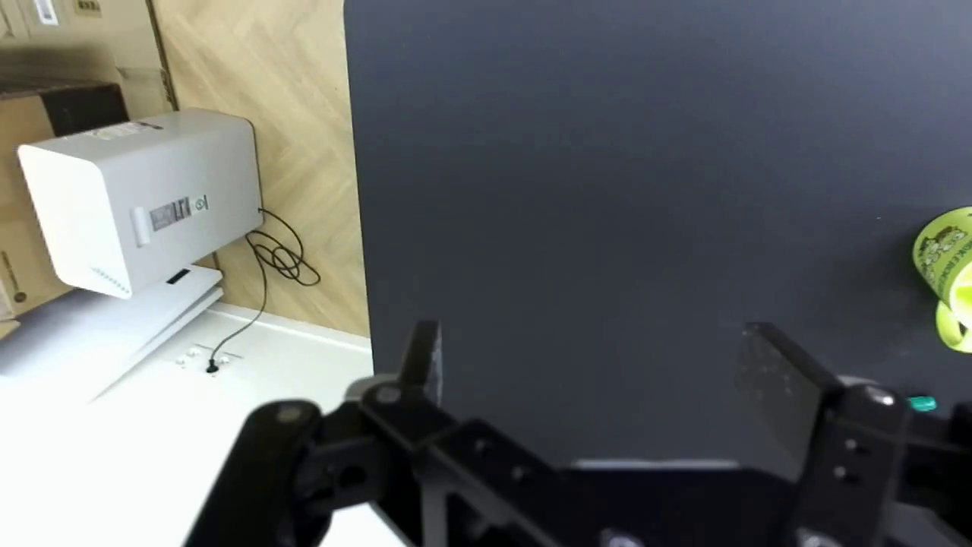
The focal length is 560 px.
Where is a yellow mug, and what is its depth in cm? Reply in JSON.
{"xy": [943, 245], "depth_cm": 51.1}
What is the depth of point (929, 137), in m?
0.515
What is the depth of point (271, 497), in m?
0.086
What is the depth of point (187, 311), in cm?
186.9
